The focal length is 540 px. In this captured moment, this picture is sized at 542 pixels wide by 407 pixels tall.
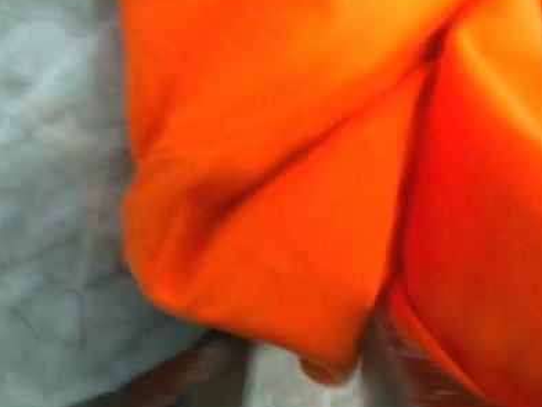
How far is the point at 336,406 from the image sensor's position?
0.186 metres

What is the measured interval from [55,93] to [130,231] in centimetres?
3.0

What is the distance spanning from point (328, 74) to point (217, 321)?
61 millimetres

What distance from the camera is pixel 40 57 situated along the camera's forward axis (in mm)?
100

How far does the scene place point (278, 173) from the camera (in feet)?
0.417

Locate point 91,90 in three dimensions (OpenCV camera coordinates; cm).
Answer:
(-3.3, -2.1, 10.7)

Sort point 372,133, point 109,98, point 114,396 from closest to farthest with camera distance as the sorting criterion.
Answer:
point 114,396, point 109,98, point 372,133

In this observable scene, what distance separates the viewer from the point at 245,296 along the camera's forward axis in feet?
0.397

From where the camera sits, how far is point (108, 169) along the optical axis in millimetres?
113

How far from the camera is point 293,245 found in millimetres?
122

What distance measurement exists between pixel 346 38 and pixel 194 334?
0.270ft

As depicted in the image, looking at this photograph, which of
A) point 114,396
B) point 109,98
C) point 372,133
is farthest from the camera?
point 372,133

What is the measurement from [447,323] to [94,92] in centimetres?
9.4

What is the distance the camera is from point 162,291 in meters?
0.117

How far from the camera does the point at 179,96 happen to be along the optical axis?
113mm

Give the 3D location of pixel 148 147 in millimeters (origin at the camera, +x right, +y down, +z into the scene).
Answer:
(-25, -11, 115)

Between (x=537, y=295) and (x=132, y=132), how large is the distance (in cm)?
9.6

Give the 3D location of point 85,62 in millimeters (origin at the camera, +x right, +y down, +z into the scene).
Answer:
(-33, -25, 105)

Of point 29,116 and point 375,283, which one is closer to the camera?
point 29,116

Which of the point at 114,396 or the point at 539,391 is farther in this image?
the point at 539,391

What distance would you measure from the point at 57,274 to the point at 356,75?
78 mm

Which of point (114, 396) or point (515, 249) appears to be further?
point (515, 249)

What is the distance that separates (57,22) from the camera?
100 mm
